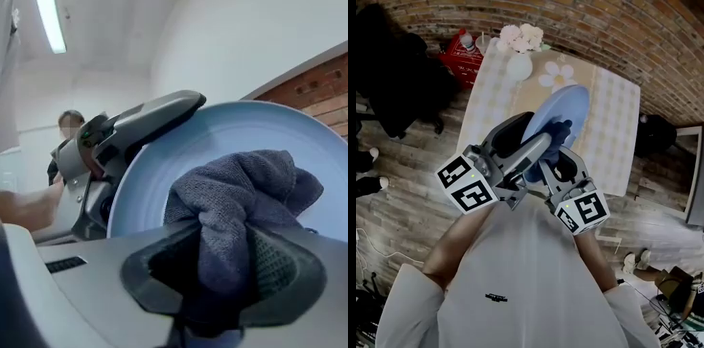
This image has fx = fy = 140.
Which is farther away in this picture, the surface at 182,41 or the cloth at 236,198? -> The surface at 182,41
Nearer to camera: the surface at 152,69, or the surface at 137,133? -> The surface at 137,133
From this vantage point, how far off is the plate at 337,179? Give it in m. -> 0.104 metres
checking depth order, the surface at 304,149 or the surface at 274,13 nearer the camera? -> The surface at 304,149
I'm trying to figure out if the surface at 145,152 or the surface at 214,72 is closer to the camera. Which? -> The surface at 145,152
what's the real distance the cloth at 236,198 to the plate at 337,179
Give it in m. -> 0.150 metres
